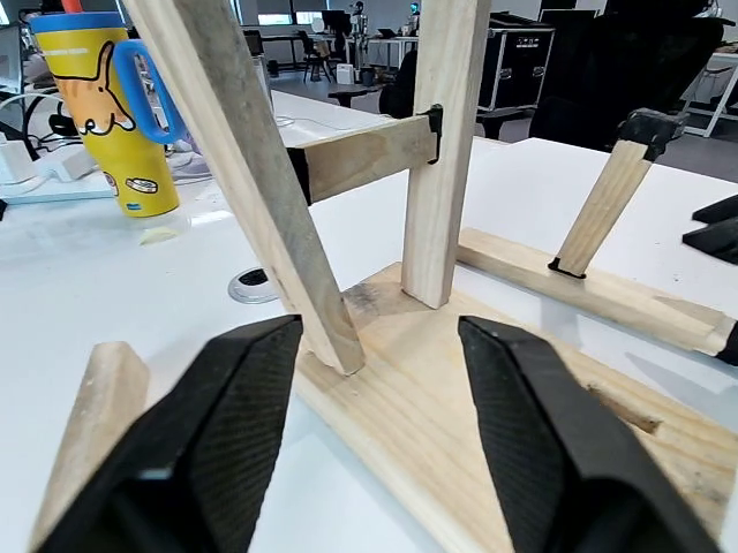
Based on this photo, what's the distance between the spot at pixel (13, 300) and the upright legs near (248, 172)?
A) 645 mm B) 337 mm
B
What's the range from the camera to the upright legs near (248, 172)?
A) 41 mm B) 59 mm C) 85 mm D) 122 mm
D
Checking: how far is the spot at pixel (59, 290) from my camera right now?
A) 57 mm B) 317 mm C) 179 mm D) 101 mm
B
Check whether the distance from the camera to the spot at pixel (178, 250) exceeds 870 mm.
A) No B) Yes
A
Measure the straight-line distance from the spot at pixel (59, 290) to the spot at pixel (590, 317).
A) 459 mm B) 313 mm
A
